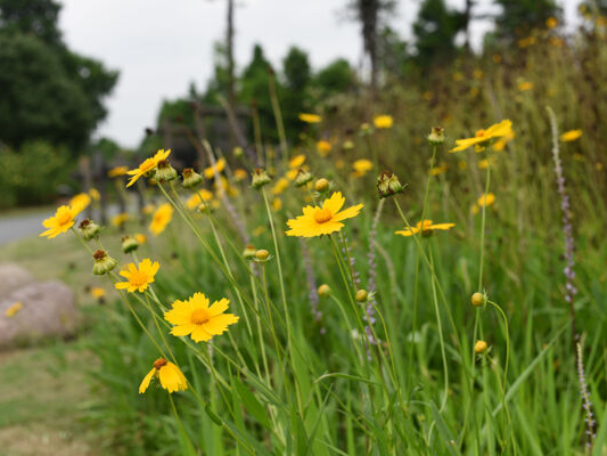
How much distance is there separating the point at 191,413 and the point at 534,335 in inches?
45.5

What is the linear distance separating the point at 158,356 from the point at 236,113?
5.32 m

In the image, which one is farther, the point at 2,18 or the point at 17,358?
the point at 2,18

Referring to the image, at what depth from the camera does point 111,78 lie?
110 ft

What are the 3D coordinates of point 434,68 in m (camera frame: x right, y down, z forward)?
(1.42, -1.72, 5.77)

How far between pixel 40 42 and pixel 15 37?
4.88 ft

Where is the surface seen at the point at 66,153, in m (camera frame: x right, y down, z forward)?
(-10.27, -3.24, 23.18)

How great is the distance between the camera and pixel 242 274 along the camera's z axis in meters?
2.24

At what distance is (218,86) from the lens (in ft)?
107

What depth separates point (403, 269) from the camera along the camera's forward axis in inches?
85.7

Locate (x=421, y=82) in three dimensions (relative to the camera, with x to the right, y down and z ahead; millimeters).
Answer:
(1527, -1872, 6863)

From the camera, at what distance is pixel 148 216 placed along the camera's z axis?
323cm

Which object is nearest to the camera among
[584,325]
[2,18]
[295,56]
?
[584,325]

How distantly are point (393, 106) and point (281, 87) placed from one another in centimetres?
1246

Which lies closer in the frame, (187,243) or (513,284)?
(513,284)

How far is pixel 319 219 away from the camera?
2.20 feet

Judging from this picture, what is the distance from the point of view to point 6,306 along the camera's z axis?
3.66m

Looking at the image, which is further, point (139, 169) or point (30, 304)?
point (30, 304)

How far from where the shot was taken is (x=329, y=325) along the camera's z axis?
6.08 feet

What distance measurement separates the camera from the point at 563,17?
394 centimetres

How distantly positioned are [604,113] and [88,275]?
436 cm

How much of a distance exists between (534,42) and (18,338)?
4.61m

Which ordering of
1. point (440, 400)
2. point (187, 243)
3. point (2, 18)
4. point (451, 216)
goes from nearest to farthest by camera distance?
point (440, 400) < point (451, 216) < point (187, 243) < point (2, 18)
